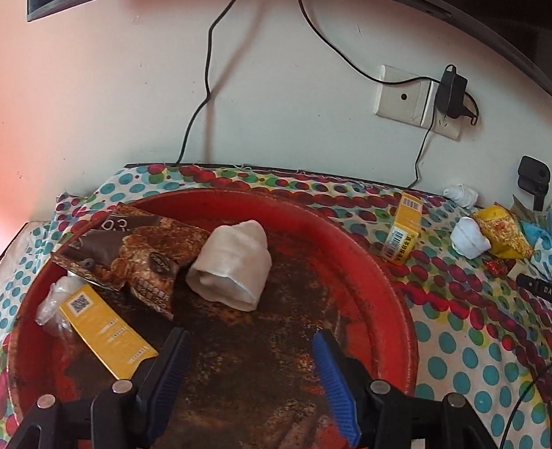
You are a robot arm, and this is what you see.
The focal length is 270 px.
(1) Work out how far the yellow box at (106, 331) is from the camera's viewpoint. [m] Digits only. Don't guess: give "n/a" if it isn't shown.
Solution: 0.140
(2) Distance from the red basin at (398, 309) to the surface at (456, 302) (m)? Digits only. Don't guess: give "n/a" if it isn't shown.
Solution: 0.124
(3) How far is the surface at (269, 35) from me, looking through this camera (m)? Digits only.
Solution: 0.327
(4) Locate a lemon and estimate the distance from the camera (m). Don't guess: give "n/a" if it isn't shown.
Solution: n/a
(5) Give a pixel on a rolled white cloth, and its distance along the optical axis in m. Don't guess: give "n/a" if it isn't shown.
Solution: (231, 262), 0.211 metres
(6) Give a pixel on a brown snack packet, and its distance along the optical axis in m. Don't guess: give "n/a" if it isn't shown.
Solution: (131, 248), 0.180 metres
